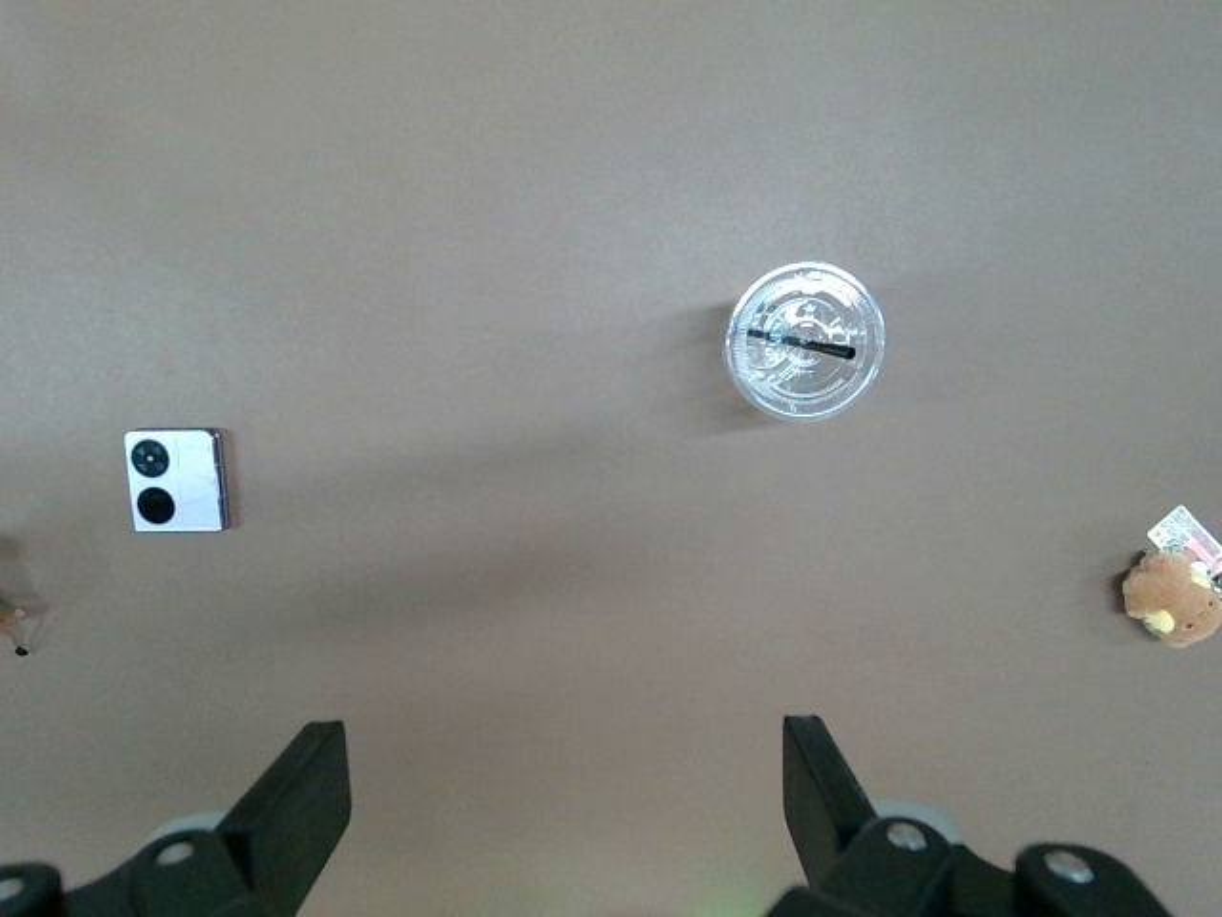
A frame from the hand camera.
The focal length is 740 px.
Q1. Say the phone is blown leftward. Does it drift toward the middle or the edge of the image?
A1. the edge

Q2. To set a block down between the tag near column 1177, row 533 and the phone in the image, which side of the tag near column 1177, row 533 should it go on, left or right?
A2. left

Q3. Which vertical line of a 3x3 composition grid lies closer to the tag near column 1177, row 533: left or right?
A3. right

